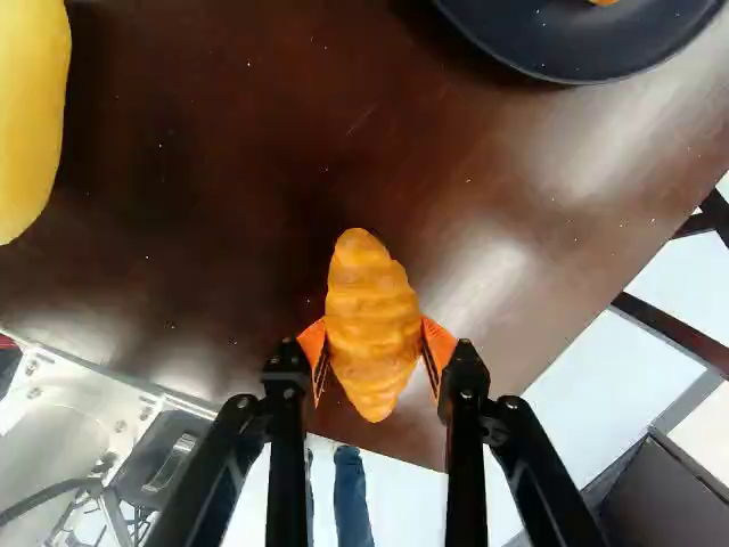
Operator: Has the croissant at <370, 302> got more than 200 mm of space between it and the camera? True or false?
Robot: False
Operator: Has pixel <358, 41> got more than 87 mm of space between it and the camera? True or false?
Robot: True
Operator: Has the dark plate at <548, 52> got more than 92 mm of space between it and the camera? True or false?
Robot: True
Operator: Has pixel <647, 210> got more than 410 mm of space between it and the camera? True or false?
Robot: False
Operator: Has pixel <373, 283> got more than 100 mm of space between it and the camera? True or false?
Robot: True
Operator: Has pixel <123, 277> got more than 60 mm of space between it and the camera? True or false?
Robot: True
